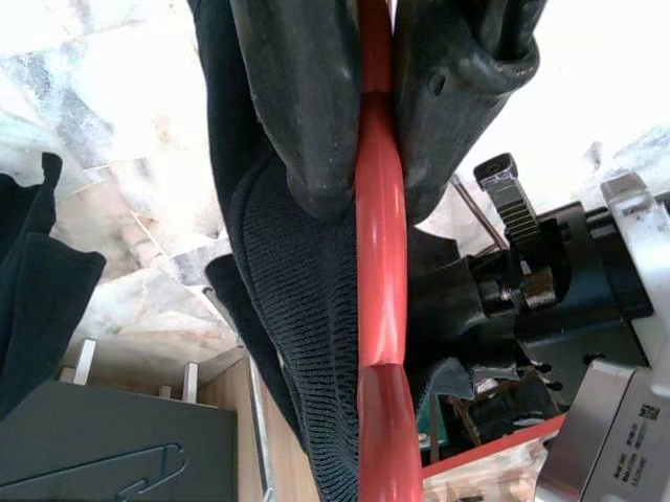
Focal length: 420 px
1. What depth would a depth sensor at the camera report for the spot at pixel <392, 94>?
About 6.6 centimetres from the camera.
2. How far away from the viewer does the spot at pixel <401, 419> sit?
Around 6.2 centimetres.
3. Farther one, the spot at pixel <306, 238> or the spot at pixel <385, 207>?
The spot at pixel <306, 238> is further away.
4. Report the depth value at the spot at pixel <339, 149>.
Depth: 6.7 centimetres.
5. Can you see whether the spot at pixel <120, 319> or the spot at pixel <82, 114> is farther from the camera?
The spot at pixel <120, 319> is further away.
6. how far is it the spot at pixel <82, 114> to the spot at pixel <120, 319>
Close to 76.8 centimetres.
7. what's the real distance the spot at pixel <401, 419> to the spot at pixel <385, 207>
About 3.2 centimetres apart.
